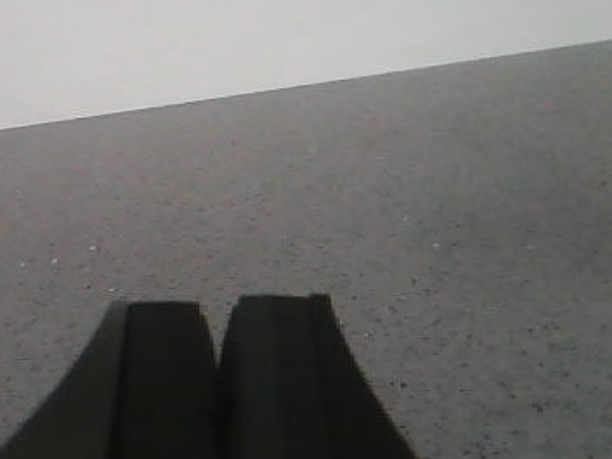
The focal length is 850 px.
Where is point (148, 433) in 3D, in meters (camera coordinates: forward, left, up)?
(0.090, 0.016, -0.021)

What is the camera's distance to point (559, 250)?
1.342ft

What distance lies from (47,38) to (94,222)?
24.0cm

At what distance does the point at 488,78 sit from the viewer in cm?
66.1

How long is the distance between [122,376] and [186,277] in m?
0.313

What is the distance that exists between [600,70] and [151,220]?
0.368 m

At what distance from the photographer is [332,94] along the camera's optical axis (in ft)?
2.167

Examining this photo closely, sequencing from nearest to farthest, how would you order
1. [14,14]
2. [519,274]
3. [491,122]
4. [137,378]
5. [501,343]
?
[137,378], [501,343], [519,274], [491,122], [14,14]

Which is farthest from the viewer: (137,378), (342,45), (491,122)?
(342,45)

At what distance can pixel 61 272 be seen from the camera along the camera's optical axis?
0.422 meters

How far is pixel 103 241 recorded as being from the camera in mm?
453

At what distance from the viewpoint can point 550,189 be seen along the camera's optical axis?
1.539 ft

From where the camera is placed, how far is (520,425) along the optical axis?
0.301 metres

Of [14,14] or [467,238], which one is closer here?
[467,238]

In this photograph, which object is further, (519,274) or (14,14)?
(14,14)

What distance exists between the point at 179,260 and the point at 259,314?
0.319 m

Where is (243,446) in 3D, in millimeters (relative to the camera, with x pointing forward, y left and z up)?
(87, 6, -21)

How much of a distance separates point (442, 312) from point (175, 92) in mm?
382

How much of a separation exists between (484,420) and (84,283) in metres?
0.200

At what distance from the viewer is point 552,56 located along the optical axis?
69.9cm

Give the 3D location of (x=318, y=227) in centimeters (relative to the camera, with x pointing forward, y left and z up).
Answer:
(44.6, -0.6, 0.1)

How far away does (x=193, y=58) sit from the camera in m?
0.675

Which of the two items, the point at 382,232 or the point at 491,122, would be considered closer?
the point at 382,232
